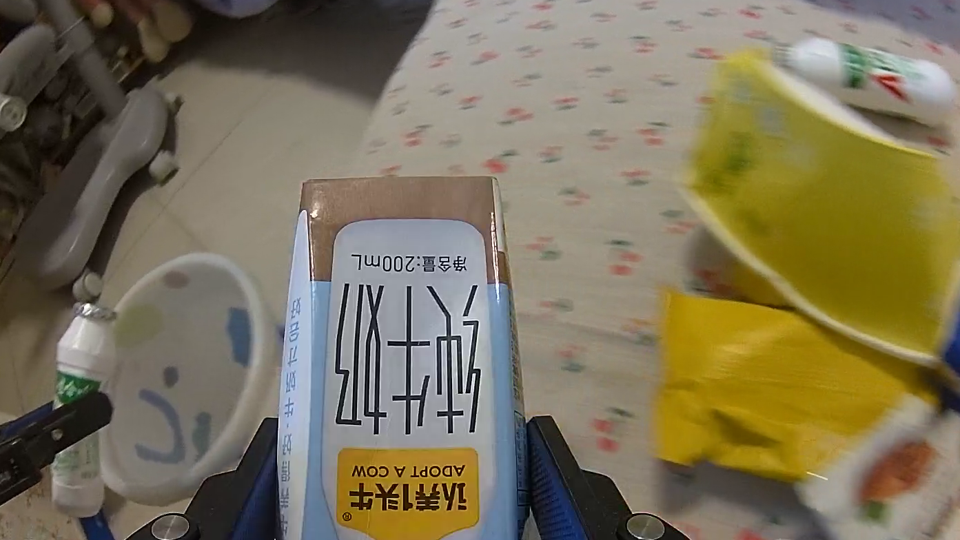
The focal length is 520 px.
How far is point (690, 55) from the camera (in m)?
0.254
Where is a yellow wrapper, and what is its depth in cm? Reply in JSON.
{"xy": [762, 391], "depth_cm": 13.9}
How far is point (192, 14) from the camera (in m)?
1.300
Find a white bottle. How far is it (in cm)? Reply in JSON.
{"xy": [85, 369], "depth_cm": 20.4}
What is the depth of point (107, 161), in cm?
100.8
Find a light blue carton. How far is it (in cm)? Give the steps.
Pixel: (402, 459)
Endpoints: (279, 442), (524, 445)
Apparent size = √((524 − 279)² + (445 − 442)²) = 245 px
Real size ≈ 4.1 cm
Distance = focal length × real size ÷ apparent size = 520 × 4.1 ÷ 245 = 8.7 cm
